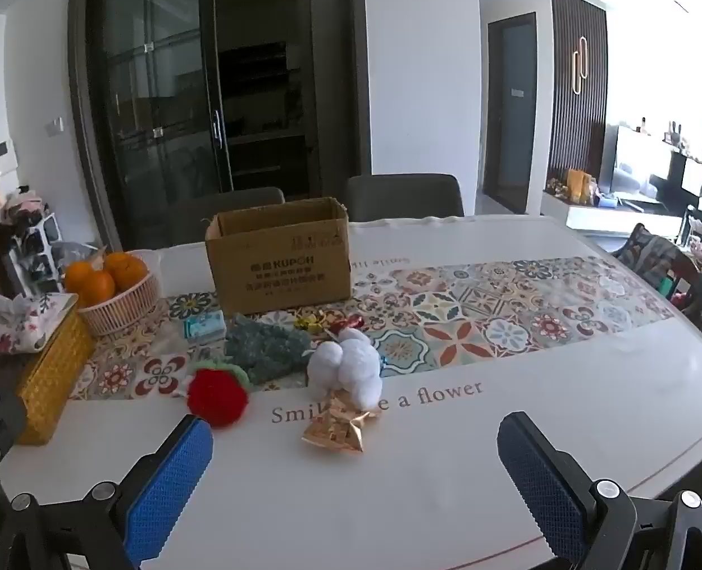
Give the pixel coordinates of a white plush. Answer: (346, 371)
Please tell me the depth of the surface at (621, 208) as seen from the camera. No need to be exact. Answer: around 2.38 m
